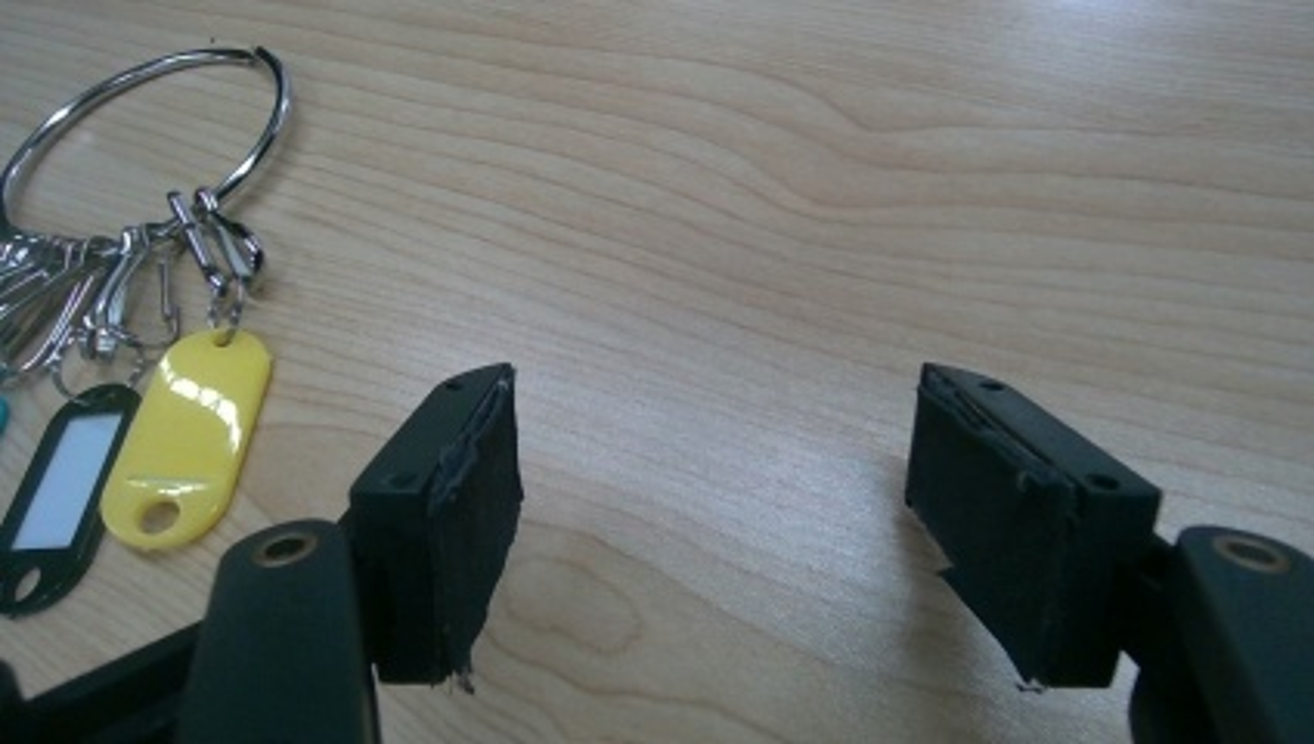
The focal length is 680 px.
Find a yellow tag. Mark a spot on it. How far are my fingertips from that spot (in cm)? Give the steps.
Where the fingertips would meet: pixel (709, 410), depth ≈ 11.2 cm
Yellow tag: pixel (175, 472), depth ≈ 12.9 cm
Ahead = object depth - fingertip depth = 12.9 - 11.2 = 1.7 cm
Right of the fingertips ≈ -10.2 cm
Down from the fingertips ≈ 1.3 cm
Straight-line distance = sqrt(ahead^2 + right^2 + down^2) = sqrt(1.7^2 + (-10.2)^2 + 1.3^2) = 10.4 cm
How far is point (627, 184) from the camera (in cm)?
15.8
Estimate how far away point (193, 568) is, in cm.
12.5
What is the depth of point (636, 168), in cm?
16.0
